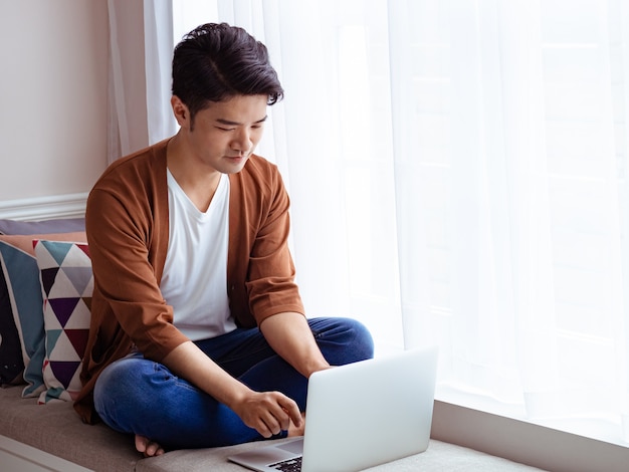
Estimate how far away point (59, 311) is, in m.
2.207
